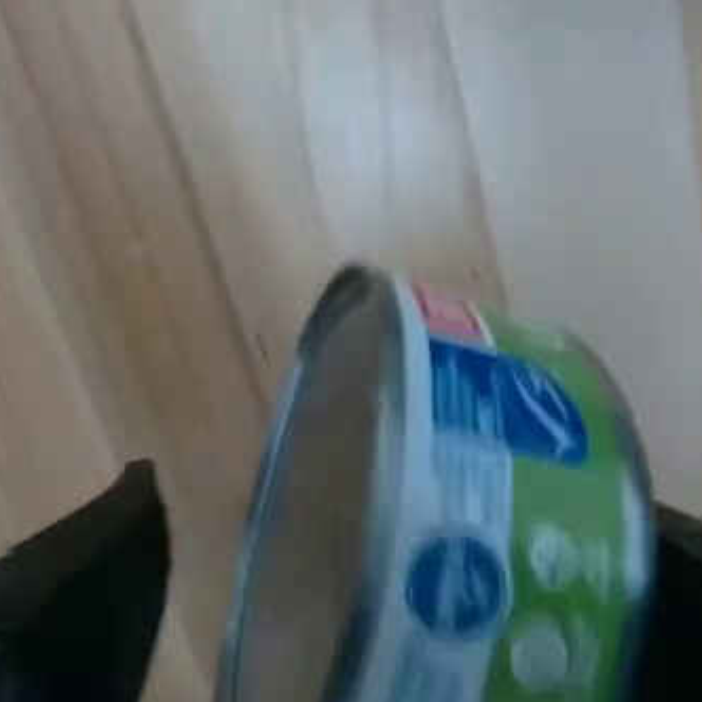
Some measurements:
[INFO] side offset from the jaws to the green-labelled tuna tin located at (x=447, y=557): Right by 0.3 centimeters
[INFO] viewer distance to the green-labelled tuna tin: 6.2 centimeters
